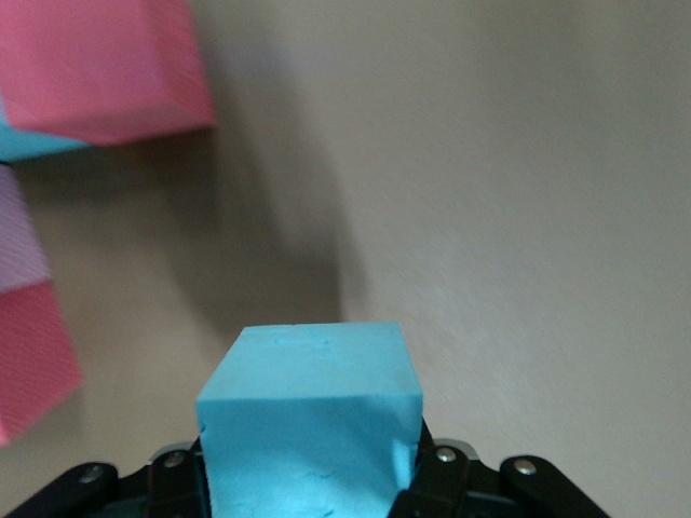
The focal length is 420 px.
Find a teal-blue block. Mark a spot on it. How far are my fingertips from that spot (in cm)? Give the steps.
Where the fingertips would meet: at (320, 412), depth ≈ 16.4 cm
Teal-blue block: at (310, 407), depth ≈ 11.0 cm
Forward = object depth − fingertip depth = 11.0 − 16.4 = -5.4 cm
Right of the fingertips ≈ 0.1 cm
Down from the fingertips ≈ -2.1 cm
Total distance = √(forward² + right² + down²) = √((-5.4)² + 0.1² + (-2.1)²) = 5.8 cm
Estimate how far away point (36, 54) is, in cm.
14.1
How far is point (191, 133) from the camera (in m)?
0.206
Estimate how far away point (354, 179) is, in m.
0.212
